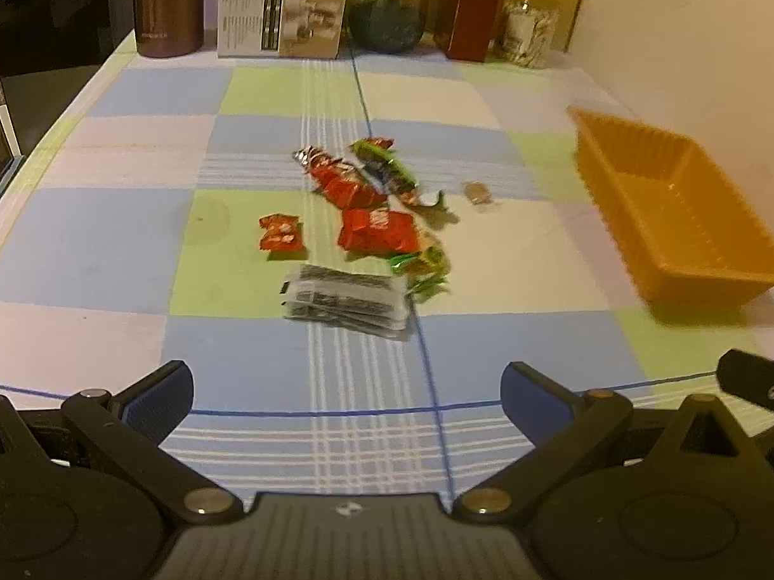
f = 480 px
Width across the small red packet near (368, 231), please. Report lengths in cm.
Roughly 3.6 cm.
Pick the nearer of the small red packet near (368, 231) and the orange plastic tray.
That would be the small red packet.
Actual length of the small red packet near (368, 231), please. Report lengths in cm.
Around 6.1 cm, longest side.
